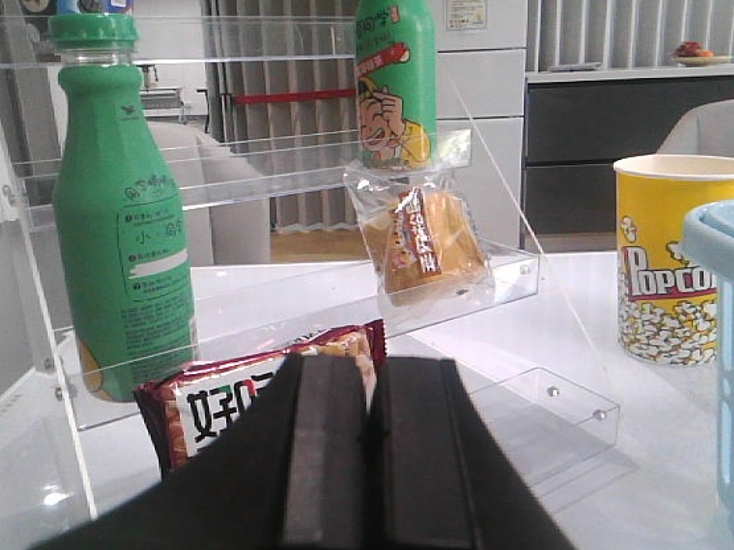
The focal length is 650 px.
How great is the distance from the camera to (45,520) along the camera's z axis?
0.431 meters

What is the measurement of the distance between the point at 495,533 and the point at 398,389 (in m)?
0.033

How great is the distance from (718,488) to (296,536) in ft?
1.354

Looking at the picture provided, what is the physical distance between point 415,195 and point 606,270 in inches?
19.60

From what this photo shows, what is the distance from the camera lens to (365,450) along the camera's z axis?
0.303 ft

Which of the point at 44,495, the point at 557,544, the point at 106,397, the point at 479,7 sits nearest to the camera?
the point at 557,544

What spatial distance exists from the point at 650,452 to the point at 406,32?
14.02 inches

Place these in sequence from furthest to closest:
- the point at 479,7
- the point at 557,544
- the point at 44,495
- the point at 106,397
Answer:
1. the point at 479,7
2. the point at 44,495
3. the point at 106,397
4. the point at 557,544

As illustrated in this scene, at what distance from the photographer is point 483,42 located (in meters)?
3.192

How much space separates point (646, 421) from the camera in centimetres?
51.3

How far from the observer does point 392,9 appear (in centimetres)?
48.3

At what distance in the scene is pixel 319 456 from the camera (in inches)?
3.42

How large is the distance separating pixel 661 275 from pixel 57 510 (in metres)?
0.504

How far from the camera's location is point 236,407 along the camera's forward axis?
0.338m

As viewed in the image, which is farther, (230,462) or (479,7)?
(479,7)

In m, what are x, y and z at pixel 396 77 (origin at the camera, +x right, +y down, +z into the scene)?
(0.022, -0.151, 0.491)

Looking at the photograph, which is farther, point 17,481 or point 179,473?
point 17,481

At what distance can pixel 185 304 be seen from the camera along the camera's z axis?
37.2cm

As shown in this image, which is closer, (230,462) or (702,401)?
(230,462)

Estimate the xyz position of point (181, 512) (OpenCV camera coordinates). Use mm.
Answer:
(-20, 26, 72)

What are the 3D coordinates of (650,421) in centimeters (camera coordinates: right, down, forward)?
(22.1, 11.4, 51.3)

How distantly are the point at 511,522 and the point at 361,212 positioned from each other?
414 millimetres

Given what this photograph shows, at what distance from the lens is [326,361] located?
0.379ft
